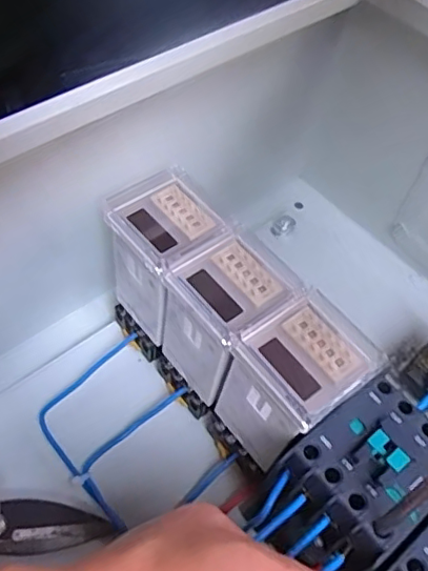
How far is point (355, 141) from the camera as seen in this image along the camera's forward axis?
1.457 feet

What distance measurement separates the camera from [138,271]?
32.6cm

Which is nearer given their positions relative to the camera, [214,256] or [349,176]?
[214,256]

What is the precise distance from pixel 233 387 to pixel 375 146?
0.227 meters

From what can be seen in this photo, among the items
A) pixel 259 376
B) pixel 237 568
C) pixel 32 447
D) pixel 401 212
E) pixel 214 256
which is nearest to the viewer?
pixel 237 568

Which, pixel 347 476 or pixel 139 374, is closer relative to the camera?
pixel 347 476

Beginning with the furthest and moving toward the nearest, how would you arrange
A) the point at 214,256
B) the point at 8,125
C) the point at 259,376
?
the point at 214,256, the point at 259,376, the point at 8,125

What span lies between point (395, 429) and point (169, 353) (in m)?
0.137

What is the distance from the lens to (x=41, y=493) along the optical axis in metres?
0.331

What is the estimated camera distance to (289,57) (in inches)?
17.16

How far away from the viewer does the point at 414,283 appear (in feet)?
1.546

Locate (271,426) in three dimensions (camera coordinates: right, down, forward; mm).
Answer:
(28, 69, 294)

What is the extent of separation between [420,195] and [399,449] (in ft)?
0.730

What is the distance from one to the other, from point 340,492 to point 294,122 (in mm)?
297

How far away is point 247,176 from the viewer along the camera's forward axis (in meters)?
0.504

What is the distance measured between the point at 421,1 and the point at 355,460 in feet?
0.850

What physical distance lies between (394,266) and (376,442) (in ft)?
0.764

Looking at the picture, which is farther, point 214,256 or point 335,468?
point 214,256

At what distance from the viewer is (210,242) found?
12.17 inches

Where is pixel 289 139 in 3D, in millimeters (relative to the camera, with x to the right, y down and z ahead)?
(61, -118, 474)

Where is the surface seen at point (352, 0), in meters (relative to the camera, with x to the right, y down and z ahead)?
(0.084, -0.172, 0.352)

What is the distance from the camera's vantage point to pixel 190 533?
20.4 centimetres

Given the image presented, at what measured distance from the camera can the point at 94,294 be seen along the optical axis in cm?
41.8
